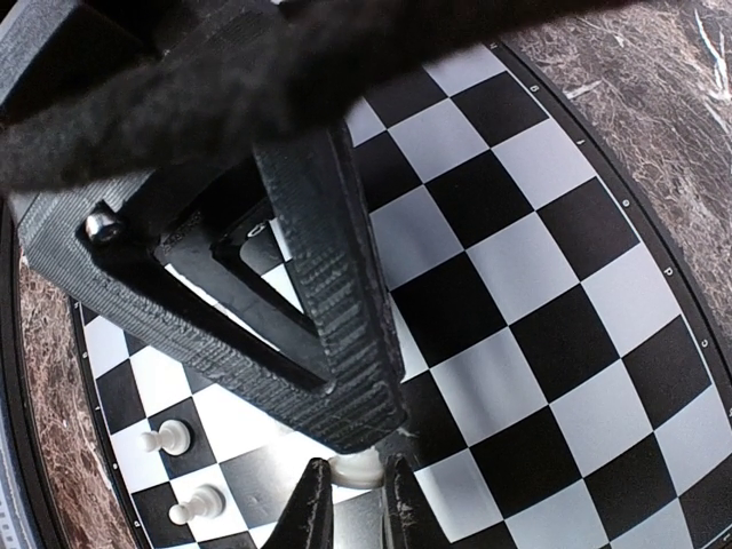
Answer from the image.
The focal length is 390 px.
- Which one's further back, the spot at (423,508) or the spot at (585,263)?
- The spot at (585,263)
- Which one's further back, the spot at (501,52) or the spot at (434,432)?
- The spot at (501,52)
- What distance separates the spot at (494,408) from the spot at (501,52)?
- 15.5 cm
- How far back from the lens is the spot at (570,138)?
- 13.8 cm
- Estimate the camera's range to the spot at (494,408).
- 12.4 cm
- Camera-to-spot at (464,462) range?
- 12.2 cm
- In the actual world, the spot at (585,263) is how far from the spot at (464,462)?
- 8.3 cm
